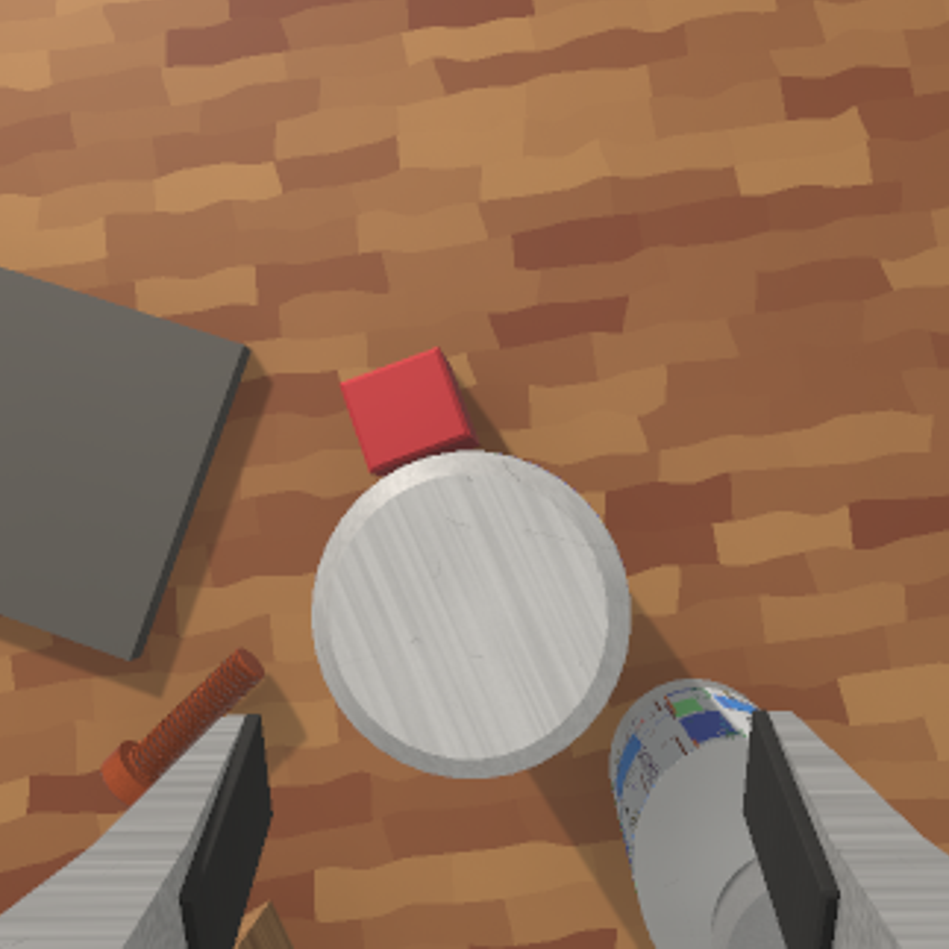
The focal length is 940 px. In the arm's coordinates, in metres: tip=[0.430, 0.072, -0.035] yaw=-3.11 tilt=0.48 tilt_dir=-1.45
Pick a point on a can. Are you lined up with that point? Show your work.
Can: pixel (471, 615)
Spot straight below the gripper: (511, 732)
Error right in the image ≈ -0.005 m
Error up in the image ≈ 0.018 m
Image right, in the arm's axes = (cos(yaw), sin(yaw)) = (cos(-3.11), sin(-3.11)) = (-1.000, -0.032)
Image up, in the arm's axes = (-sin(yaw), cos(yaw)) = (0.032, -1.000)
Move = error right * image right + error up * image up = -0.005 * (-1.000, -0.032) + 0.018 * (0.032, -1.000) = (0.006, -0.018) m
New position = tip + move = (0.430, 0.072) + (0.006, -0.018) = (0.436, 0.054) m
Length of the move = sqrt(0.006^2 + (-0.018)^2) = 0.019 m
Lined up (within 0.02 m)? 0.019 < 0.02, so yes
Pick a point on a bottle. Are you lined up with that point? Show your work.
Bottle: pixel (691, 818)
Spot straight below the gripper: (511, 732)
Error right in the image ≈ 0.034 m
Error up in the image ≈ -0.024 m
Image right, in the arm's axes = (cos(yaw), sin(yaw)) = (cos(-3.11), sin(-3.11)) = (-1.000, -0.032)
Image up, in the arm's axes = (-sin(yaw), cos(yaw)) = (0.032, -1.000)
Move = error right * image right + error up * image up = 0.034 * (-1.000, -0.032) + (-0.024) * (0.032, -1.000) = (-0.035, 0.023) m
New position = tip + move = (0.430, 0.072) + (-0.035, 0.023) = (0.395, 0.095) m
Length of the move = sqrt((-0.035)^2 + 0.023^2) = 0.042 m
Lined up (within 0.02 m)? 0.042 >= 0.02, so no
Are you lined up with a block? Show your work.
Block: pixel (409, 412)
Spot straight below the gripper: (511, 732)
Error right in the image ≈ -0.030 m
Error up in the image ≈ 0.062 m
Image right, in the arm's axes = (cos(yaw), sin(yaw)) = (cos(-3.11), sin(-3.11)) = (-1.000, -0.032)
Image up, in the arm's axes = (-sin(yaw), cos(yaw)) = (0.032, -1.000)
Move = error right * image right + error up * image up = -0.030 * (-1.000, -0.032) + 0.062 * (0.032, -1.000) = (0.032, -0.061) m
New position = tip + move = (0.430, 0.072) + (0.032, -0.061) = (0.462, 0.011) m
Length of the move = sqrt(0.032^2 + (-0.061)^2) = 0.069 m
Lined up (within 0.02 m)? 0.069 >= 0.02, so no
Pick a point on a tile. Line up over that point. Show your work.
Tile: pixel (45, 456)
Spot straight below the gripper: (511, 732)
Error right in the image ≈ -0.146 m
Error up in the image ≈ 0.053 m
Image right, in the arm's axes = (cos(yaw), sin(yaw)) = (cos(-3.11), sin(-3.11)) = (-1.000, -0.032)
Image up, in the arm's axes = (-sin(yaw), cos(yaw)) = (0.032, -1.000)
Move = error right * image right + error up * image up = -0.146 * (-1.000, -0.032) + 0.053 * (0.032, -1.000) = (0.148, -0.048) m
New position = tip + move = (0.430, 0.072) + (0.148, -0.048) = (0.578, 0.024) m
Length of the move = sqrt(0.148^2 + (-0.048)^2) = 0.156 m
Lined up before moving (within 0.02 m)? 0.156 >= 0.02, so no
